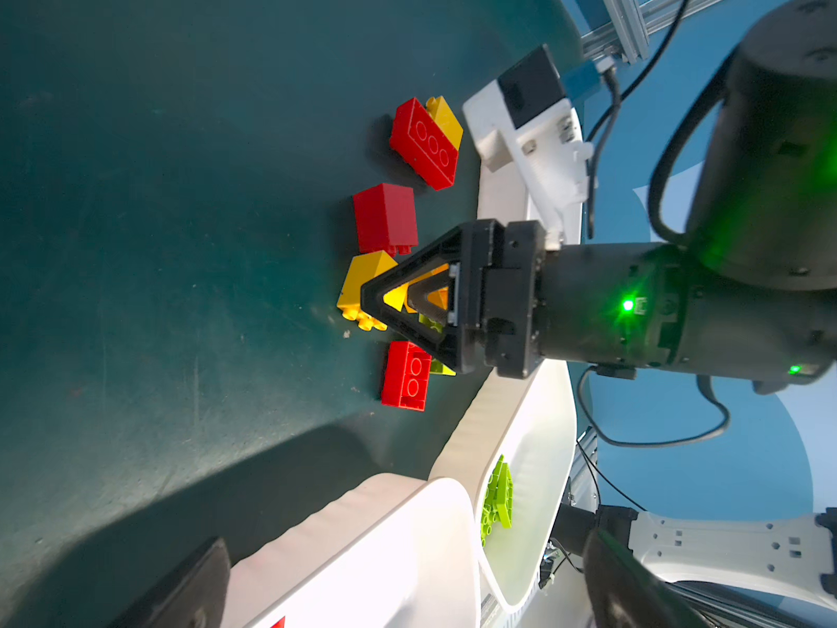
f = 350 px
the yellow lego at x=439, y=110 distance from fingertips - 31.4 cm.
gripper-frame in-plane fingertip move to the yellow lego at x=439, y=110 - 3.2 cm to the right, 11.9 cm up.
